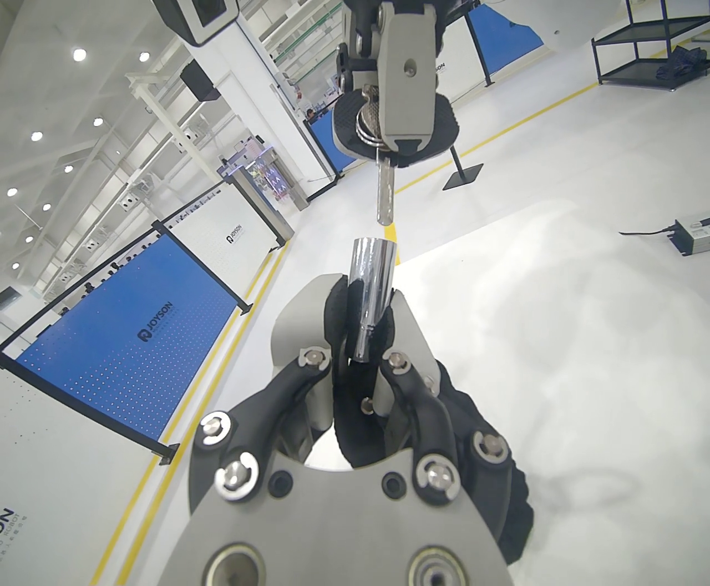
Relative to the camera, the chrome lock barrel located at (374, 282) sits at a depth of 0.103 m.
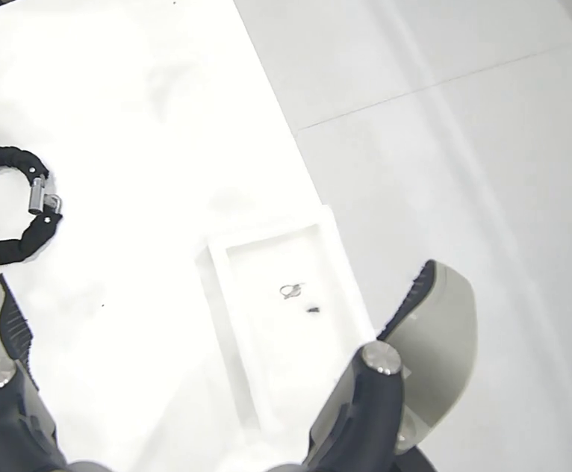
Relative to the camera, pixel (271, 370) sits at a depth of 0.444 m.
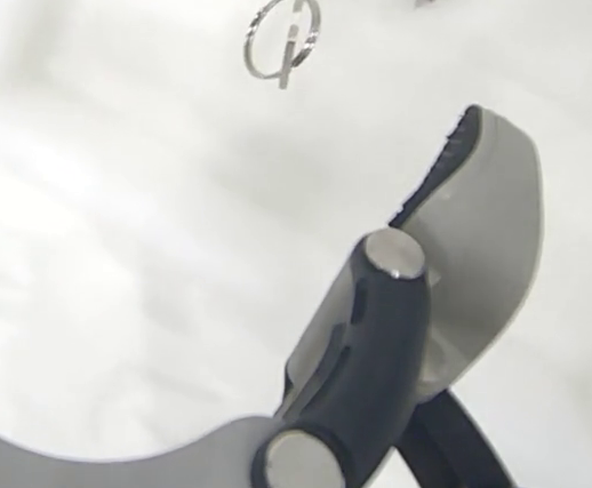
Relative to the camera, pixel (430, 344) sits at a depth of 0.093 m.
